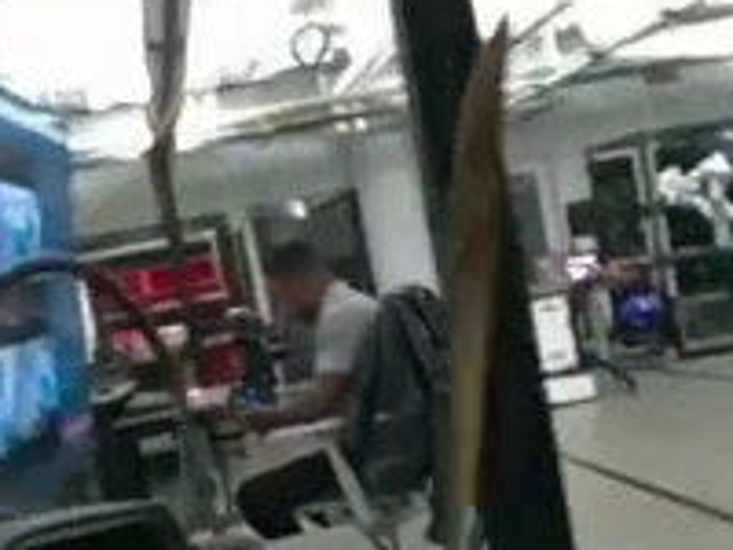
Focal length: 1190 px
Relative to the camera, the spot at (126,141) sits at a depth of 494 cm.
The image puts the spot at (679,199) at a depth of 517 cm.
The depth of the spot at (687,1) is 500 cm.
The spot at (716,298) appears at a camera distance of 518 cm.
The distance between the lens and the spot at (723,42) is 502 cm.
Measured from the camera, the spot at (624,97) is 513 cm away.
